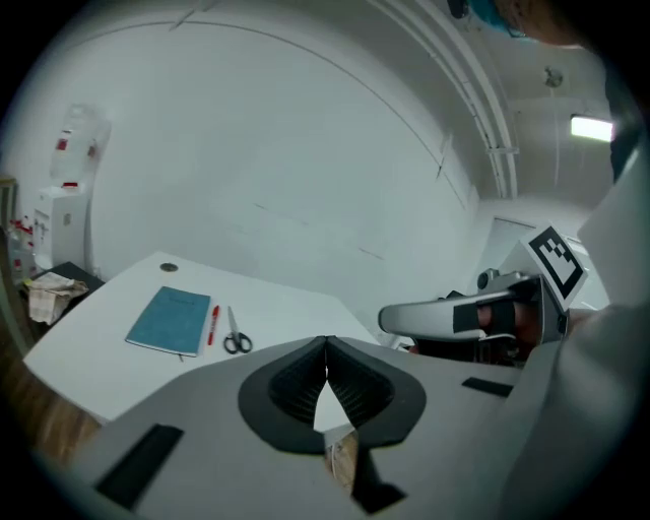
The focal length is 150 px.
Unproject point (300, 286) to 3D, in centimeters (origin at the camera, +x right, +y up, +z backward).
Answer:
(-16.0, -17.6, -99.2)

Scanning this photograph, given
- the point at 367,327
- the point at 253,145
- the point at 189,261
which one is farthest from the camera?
the point at 367,327

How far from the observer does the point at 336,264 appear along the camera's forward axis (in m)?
1.052

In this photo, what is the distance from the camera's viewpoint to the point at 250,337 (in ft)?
1.132

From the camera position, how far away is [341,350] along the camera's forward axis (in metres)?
0.085

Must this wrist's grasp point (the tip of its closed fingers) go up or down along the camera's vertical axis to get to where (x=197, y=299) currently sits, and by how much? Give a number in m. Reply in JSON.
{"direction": "down", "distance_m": 0.056}

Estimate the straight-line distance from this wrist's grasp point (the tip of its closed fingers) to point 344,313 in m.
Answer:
0.643

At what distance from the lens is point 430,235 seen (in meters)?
1.386

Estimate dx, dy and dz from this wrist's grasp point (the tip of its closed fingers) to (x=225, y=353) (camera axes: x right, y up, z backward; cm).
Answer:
(-21.9, -14.8, -15.7)

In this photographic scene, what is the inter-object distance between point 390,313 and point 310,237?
84.4cm

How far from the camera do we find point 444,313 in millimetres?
86

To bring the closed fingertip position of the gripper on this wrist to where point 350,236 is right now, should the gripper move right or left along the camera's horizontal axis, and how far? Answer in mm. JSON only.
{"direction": "right", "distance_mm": 171}

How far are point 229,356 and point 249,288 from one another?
0.323 meters

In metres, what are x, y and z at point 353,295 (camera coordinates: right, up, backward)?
(0.235, -0.280, -1.199)

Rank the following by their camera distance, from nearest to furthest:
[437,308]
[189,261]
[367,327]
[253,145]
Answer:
[437,308] < [189,261] < [253,145] < [367,327]

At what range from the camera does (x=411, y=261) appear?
1.378 metres

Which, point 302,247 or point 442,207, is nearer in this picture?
point 302,247

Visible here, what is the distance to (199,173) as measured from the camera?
58.8cm

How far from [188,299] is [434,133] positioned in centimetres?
207.8

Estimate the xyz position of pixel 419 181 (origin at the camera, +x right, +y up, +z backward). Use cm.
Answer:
(82.9, 68.7, -112.6)

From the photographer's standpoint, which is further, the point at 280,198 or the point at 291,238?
the point at 291,238

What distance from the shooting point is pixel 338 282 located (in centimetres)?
110.4

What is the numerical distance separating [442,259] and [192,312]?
2224 mm

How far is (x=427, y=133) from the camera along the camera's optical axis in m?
1.009

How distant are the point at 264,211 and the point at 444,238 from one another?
1872mm

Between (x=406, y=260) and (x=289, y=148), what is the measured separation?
50.90 inches

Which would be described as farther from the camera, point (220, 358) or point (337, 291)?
point (337, 291)
